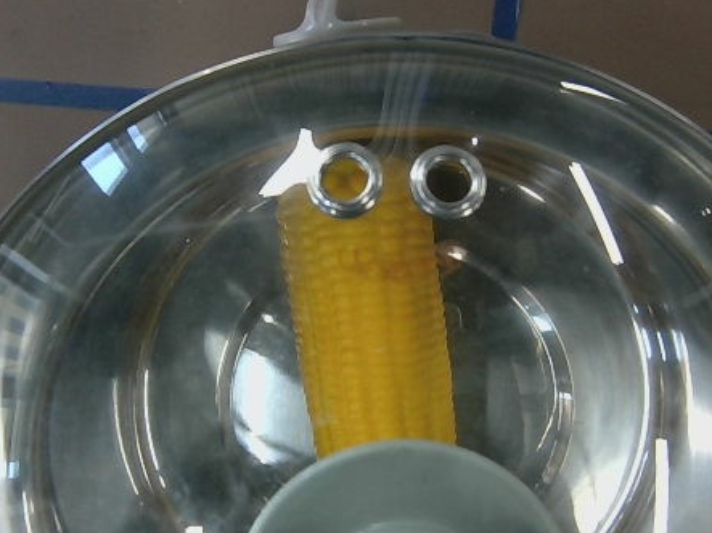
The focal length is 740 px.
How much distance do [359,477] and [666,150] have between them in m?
0.110

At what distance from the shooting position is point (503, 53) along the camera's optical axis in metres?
0.180

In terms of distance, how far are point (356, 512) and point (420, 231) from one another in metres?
0.097

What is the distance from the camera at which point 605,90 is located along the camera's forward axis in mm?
184

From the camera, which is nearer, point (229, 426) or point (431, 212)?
point (431, 212)

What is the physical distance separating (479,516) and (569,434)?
0.131 m

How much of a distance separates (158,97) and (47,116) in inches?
6.36

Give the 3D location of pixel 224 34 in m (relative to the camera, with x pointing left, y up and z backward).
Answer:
(0.054, 0.094, -0.306)

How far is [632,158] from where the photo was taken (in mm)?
191

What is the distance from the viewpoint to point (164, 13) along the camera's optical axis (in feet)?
1.003

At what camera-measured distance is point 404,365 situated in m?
0.225

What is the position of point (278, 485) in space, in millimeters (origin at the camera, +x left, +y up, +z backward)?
(29, -83, -279)

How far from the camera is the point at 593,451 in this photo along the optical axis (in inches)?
10.34

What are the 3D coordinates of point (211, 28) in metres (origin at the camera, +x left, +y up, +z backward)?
(0.059, 0.097, -0.306)

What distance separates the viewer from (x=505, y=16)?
0.298 metres

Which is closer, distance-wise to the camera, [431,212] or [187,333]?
[431,212]

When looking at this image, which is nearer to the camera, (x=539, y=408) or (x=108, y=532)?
(x=108, y=532)

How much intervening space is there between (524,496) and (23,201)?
0.131 m

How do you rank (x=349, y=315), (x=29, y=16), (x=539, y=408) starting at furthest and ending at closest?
(x=29, y=16) > (x=539, y=408) > (x=349, y=315)

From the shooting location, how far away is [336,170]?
7.99 inches

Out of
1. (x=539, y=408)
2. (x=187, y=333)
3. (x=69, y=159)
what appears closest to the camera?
(x=69, y=159)

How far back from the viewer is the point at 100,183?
182mm

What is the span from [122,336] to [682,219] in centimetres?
16.2
